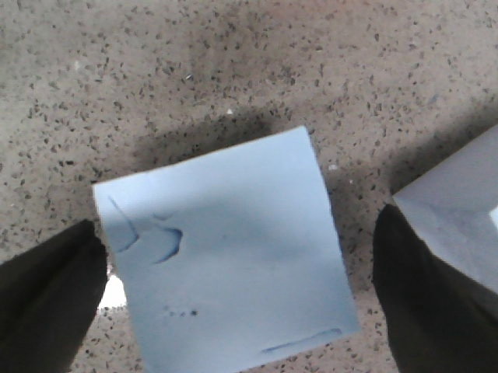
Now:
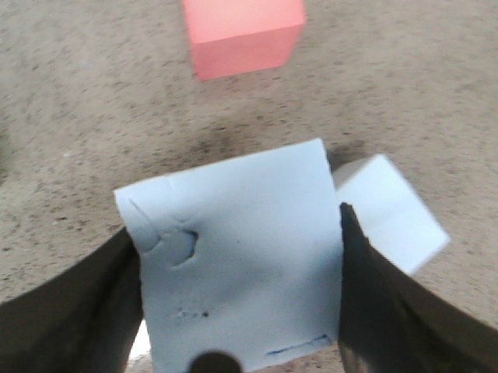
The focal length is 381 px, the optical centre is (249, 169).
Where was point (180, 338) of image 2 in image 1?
moved
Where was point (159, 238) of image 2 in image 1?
moved
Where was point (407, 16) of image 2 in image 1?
out of view
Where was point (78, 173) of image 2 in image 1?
[94, 95]
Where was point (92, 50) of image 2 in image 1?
out of view
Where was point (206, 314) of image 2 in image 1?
moved
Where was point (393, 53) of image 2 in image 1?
out of view
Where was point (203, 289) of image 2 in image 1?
moved
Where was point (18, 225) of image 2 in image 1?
out of view
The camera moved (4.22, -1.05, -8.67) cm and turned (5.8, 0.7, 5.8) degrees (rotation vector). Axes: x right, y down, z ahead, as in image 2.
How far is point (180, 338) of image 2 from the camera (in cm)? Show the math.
Same point in image 1: it moved, so can't triangulate
Depth ≈ 10.5 cm
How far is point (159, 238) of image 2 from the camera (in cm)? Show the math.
Same point in image 1: it moved, so can't triangulate
Depth ≈ 10.2 cm
